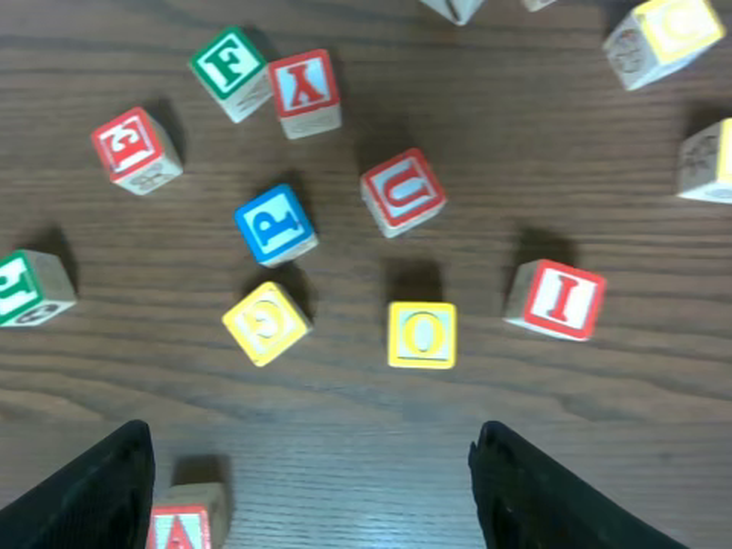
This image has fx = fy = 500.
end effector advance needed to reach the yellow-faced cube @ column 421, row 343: 5 in
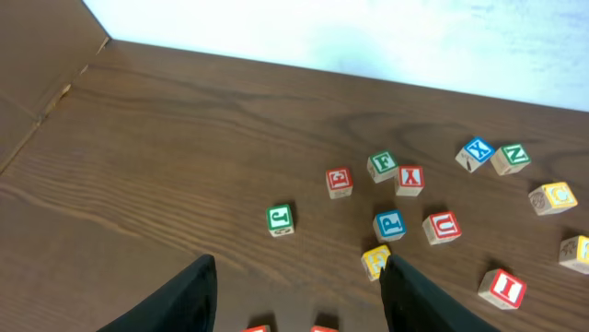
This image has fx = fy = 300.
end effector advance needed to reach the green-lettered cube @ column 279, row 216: 10 in
